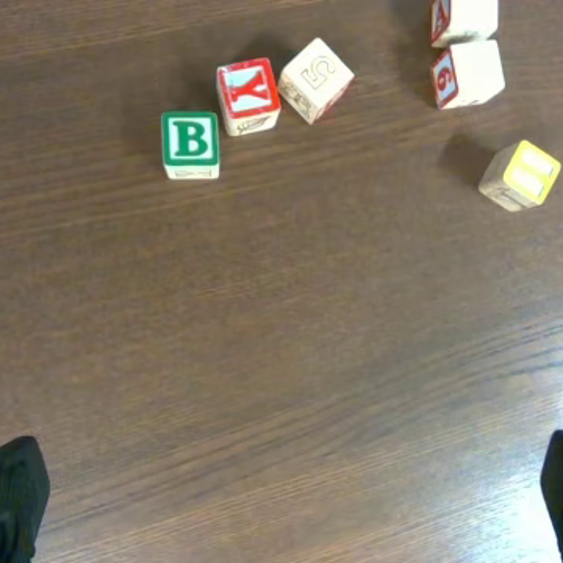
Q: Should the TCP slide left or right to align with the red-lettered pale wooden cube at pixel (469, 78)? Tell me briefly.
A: Easy: right.
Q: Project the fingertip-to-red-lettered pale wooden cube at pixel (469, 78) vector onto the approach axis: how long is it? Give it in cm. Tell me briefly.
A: Roughly 25.5 centimetres.
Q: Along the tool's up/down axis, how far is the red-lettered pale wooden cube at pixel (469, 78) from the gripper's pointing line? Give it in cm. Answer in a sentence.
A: You need 4.8 centimetres up.
